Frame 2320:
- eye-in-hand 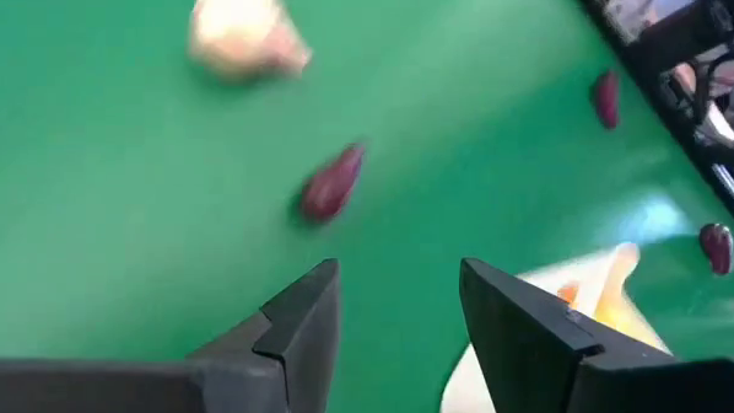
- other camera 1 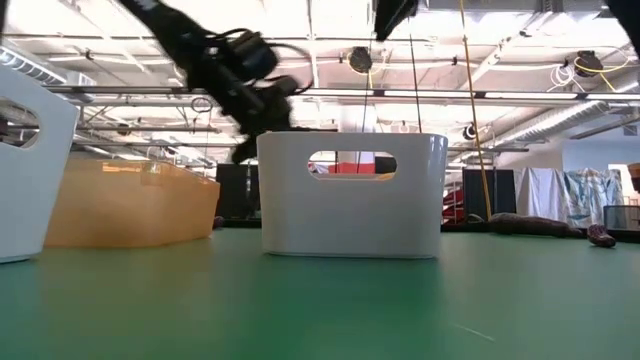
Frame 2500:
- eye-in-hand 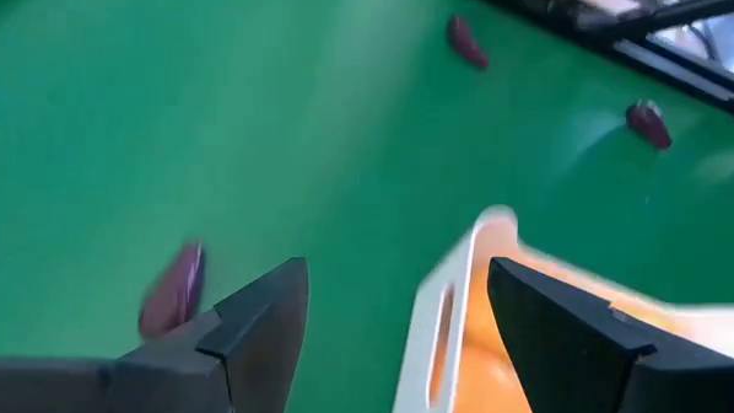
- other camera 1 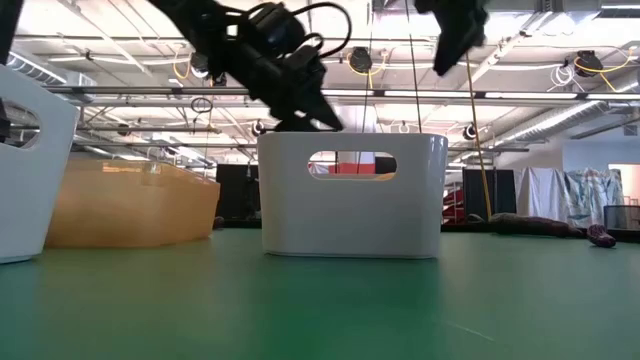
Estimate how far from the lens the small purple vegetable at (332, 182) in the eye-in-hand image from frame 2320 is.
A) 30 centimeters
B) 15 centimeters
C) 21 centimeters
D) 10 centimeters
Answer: C
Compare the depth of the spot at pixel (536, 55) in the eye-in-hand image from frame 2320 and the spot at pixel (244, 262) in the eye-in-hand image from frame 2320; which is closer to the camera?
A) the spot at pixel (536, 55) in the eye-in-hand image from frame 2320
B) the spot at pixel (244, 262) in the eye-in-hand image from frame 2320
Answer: B
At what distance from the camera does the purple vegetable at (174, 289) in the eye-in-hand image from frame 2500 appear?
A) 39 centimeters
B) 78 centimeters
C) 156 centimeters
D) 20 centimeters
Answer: D
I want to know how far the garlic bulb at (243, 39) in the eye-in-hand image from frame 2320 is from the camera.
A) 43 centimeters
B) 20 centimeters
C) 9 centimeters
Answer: B
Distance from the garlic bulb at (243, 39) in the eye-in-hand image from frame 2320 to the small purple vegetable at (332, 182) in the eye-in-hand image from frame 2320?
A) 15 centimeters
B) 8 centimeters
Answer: B
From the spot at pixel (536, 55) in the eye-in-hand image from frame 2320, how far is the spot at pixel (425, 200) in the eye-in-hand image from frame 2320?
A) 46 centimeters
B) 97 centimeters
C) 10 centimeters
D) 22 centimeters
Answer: D
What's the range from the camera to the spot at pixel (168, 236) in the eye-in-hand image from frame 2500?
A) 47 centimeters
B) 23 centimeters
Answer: B
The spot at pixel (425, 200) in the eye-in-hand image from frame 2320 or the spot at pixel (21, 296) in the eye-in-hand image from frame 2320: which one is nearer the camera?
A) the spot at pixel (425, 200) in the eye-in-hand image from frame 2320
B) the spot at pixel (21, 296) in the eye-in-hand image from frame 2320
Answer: B
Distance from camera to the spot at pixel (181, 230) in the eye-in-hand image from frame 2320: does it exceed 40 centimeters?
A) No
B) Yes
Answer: A
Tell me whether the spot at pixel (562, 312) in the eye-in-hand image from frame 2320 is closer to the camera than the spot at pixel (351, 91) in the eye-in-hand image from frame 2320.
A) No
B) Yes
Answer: B
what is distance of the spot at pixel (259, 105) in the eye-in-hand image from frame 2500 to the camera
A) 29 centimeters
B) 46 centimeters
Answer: A
